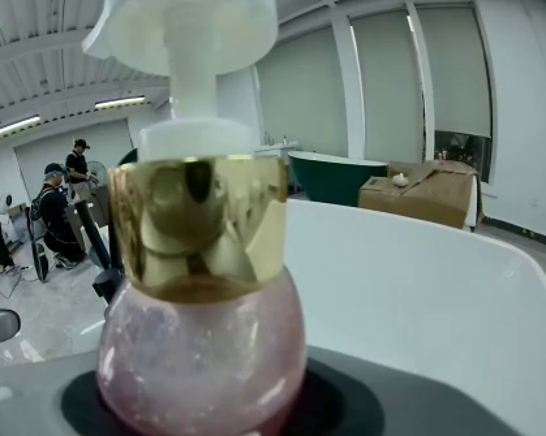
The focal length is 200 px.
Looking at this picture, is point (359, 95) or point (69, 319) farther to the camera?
point (359, 95)

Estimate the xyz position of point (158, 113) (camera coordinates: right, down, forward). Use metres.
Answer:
(-3.442, -3.480, 5.283)

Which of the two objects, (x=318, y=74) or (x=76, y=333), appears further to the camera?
(x=318, y=74)

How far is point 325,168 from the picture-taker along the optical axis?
7.943 ft

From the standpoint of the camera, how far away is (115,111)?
14.239 ft

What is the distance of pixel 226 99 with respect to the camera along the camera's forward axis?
3792 millimetres

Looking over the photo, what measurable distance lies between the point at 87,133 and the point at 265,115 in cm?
512.0

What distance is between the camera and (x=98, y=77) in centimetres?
247.0

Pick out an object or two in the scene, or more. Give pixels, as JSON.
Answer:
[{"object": "gold collar", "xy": [198, 219]}, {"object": "bottle", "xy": [202, 348]}]

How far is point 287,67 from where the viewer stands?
9.748 ft

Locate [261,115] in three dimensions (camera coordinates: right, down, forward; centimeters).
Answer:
(-15.2, -191.2, 353.4)

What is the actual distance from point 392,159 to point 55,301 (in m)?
4.23

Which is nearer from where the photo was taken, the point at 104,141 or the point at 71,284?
the point at 71,284

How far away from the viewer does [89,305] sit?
0.98 m

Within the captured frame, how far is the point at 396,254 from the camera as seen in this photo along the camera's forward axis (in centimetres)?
56.6

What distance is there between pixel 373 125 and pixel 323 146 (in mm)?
798

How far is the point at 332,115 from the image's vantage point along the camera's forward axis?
2.88 m

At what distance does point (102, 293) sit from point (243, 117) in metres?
4.10
